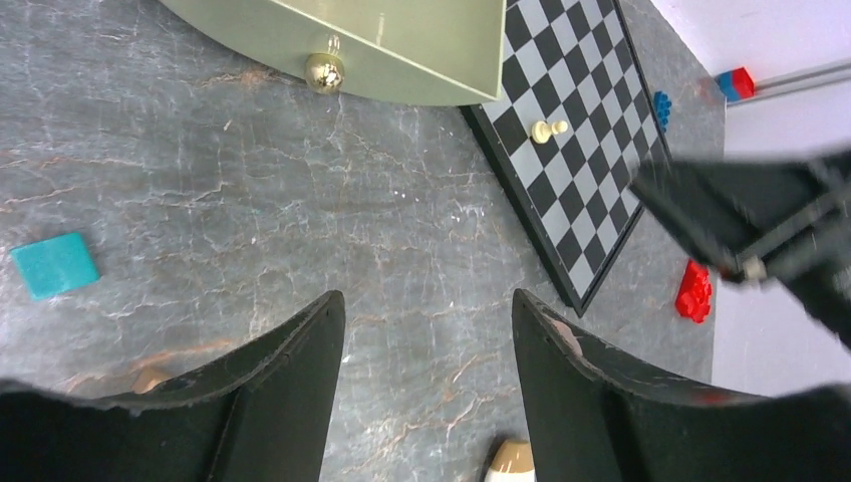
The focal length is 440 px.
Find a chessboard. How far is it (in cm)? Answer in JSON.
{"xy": [571, 70], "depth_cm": 46.2}
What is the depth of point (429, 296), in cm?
36.0
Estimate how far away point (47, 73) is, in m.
0.213
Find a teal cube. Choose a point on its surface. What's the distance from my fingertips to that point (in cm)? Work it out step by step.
Where the fingertips would meet: pixel (426, 296), depth ≈ 14.9 cm
Teal cube: pixel (57, 268), depth ≈ 19.5 cm
Forward = object depth - fingertip depth = 19.5 - 14.9 = 4.6 cm
Right of the fingertips ≈ -16.8 cm
Down from the fingertips ≈ -0.7 cm
Total distance = √(forward² + right² + down²) = √(4.6² + (-16.8)² + (-0.7)²) = 17.4 cm
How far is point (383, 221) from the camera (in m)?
0.334
